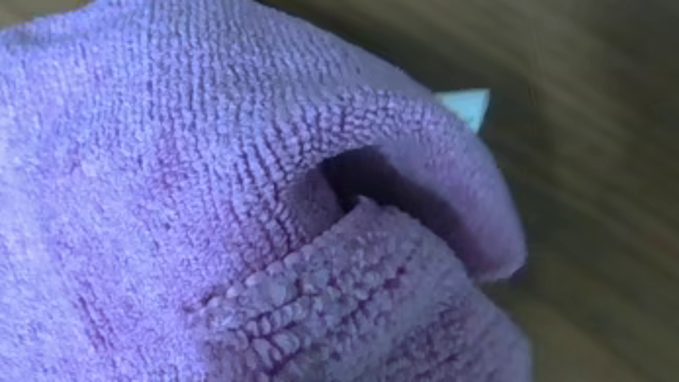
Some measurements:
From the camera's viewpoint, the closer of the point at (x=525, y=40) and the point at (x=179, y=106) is the point at (x=179, y=106).
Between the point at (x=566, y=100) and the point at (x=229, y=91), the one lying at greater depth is the point at (x=566, y=100).
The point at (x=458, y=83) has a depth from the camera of 8in.
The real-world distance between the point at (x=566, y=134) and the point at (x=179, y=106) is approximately 5in.
